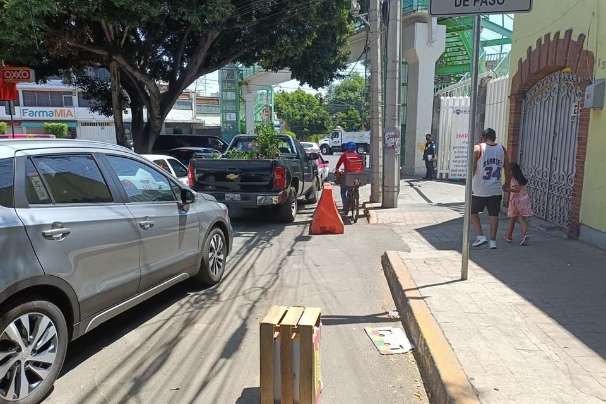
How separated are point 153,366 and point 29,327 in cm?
107

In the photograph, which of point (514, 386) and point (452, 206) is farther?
point (452, 206)

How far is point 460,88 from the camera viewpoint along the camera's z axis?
16516 millimetres

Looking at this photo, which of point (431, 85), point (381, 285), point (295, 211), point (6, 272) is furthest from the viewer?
point (431, 85)

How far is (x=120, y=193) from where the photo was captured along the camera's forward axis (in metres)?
4.24

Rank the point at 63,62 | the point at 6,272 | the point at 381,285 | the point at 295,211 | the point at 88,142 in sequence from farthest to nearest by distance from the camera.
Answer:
1. the point at 63,62
2. the point at 295,211
3. the point at 381,285
4. the point at 88,142
5. the point at 6,272

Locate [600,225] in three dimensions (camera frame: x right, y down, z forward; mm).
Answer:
(4130, 320, 6473)

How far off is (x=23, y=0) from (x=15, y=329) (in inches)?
358

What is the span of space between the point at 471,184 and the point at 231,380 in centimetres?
302

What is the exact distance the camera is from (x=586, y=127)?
6875mm

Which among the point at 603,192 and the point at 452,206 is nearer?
the point at 603,192

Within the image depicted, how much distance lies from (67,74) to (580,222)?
16.5 m

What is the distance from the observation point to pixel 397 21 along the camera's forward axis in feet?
34.8

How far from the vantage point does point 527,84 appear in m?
8.99

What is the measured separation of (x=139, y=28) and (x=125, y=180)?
41.6 ft

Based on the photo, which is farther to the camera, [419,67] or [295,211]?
[419,67]

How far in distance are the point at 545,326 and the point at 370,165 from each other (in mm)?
7861

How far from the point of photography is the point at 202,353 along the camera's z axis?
4.07 meters

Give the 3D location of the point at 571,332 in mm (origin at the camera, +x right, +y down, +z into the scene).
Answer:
(2209, 1077, 3828)

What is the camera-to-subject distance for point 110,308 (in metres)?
3.91

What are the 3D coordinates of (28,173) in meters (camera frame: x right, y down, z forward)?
(-2.00, -0.20, 3.39)

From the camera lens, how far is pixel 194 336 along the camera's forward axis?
4.42 meters

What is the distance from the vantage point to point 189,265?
5.19 meters
